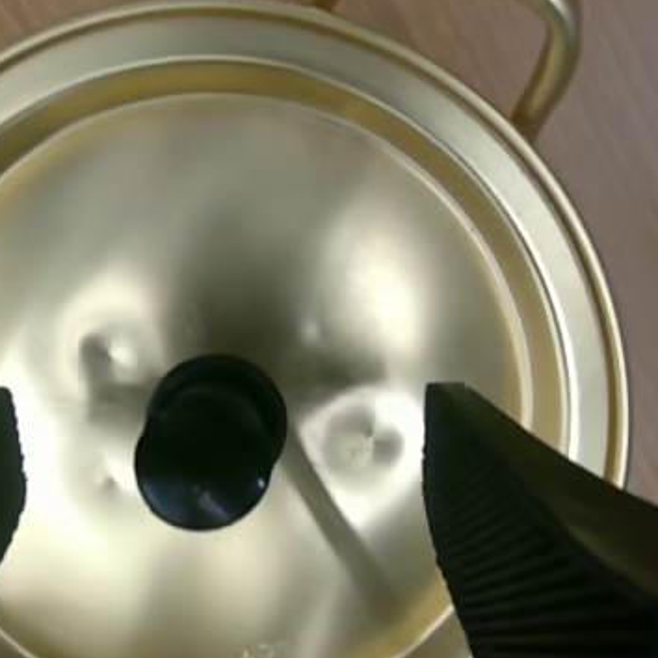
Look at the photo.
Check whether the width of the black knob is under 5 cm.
yes
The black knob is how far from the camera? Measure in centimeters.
12.4
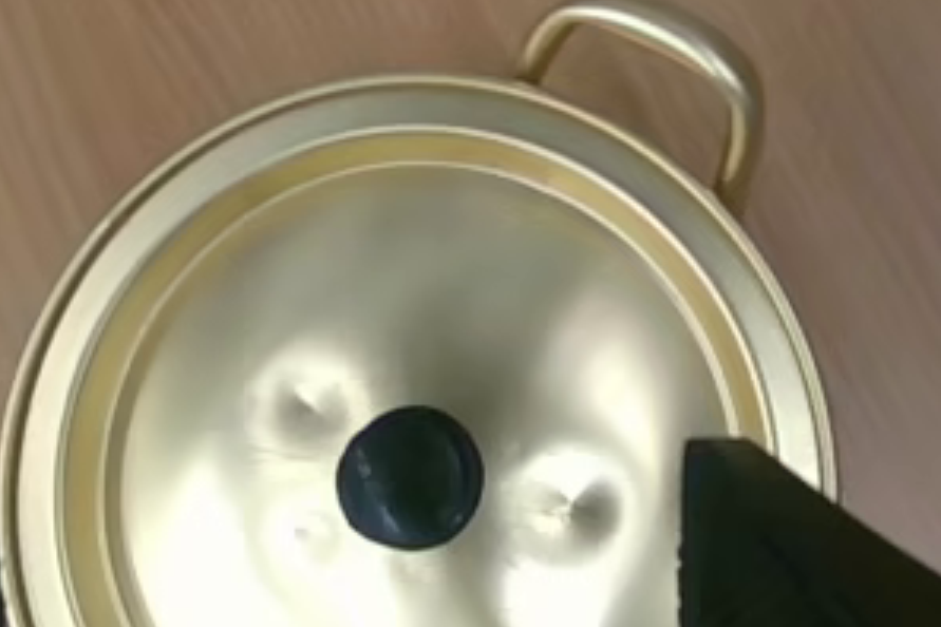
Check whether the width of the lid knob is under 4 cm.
yes
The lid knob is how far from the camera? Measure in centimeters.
22.6
